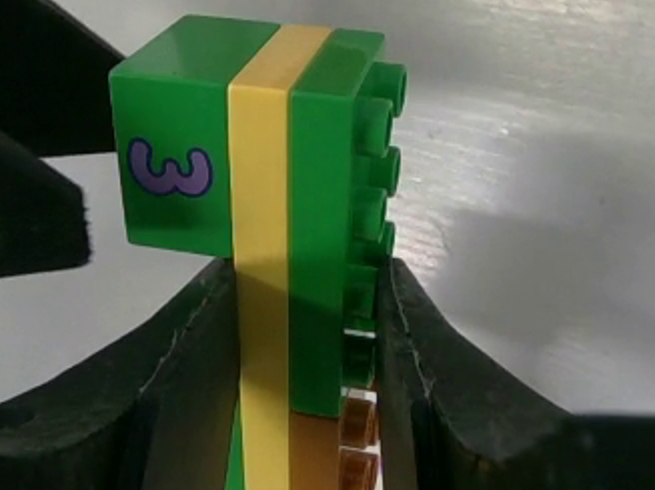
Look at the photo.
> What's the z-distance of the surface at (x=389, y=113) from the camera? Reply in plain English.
The camera is separated from the surface at (x=389, y=113) by 12.4 cm.
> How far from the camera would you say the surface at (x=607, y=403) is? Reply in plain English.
Seen from the camera, the surface at (x=607, y=403) lies at a depth of 21.5 cm.
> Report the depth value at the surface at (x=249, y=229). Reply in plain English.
From the lens, the surface at (x=249, y=229) is about 13.0 cm away.
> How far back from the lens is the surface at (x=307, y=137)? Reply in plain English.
In camera coordinates, the surface at (x=307, y=137) has a depth of 12.0 cm.
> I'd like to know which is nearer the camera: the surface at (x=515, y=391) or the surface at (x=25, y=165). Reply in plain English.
Looking at the surface at (x=515, y=391) and the surface at (x=25, y=165), what sits nearer the lens is the surface at (x=515, y=391).
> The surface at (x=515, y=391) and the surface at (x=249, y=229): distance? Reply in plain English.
distance from the surface at (x=515, y=391) to the surface at (x=249, y=229) is roughly 5.7 cm
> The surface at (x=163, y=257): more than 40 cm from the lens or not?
no
